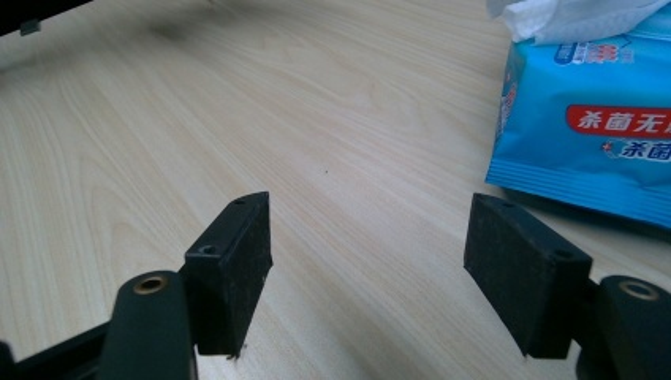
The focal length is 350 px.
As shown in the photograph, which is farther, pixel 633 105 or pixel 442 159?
pixel 442 159

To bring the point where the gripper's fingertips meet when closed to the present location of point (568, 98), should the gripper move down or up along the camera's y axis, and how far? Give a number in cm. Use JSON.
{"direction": "up", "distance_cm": 4.0}

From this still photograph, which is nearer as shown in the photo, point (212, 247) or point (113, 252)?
point (212, 247)

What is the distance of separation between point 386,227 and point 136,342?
126 millimetres

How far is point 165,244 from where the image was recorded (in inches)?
7.05

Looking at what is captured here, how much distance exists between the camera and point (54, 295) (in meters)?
0.169

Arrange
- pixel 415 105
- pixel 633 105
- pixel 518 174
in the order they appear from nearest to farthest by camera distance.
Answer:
pixel 633 105 → pixel 518 174 → pixel 415 105

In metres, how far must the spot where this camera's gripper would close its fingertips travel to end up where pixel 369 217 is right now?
0.058

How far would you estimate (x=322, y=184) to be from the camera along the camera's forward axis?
18.9 centimetres

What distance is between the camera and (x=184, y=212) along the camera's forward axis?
0.191 metres

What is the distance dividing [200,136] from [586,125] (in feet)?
0.703

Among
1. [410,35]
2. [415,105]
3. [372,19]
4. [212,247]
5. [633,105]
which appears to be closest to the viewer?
[212,247]

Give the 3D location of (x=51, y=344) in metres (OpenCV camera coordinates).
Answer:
(-0.126, 0.069, 0.152)

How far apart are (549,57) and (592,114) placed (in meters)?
0.026

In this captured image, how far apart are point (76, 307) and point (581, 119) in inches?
9.14

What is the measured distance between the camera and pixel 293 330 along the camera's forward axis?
0.459ft

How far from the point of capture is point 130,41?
36.2 centimetres

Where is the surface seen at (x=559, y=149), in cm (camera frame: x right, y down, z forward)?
(8.8, -1.6, 13.4)

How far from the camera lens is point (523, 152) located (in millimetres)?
141

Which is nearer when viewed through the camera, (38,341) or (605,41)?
(605,41)

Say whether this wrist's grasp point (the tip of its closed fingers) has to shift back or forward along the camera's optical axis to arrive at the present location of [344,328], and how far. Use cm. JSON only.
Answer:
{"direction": "forward", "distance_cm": 2.5}

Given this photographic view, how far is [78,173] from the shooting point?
230mm

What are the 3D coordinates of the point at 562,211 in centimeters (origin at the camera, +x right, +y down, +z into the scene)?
(10.3, 1.0, 15.5)

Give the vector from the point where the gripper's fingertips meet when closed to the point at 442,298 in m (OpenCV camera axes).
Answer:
(0.034, 0.037, 0.026)

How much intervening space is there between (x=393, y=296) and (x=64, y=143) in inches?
10.48

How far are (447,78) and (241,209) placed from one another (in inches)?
7.59

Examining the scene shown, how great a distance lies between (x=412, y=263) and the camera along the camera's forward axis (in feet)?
0.493
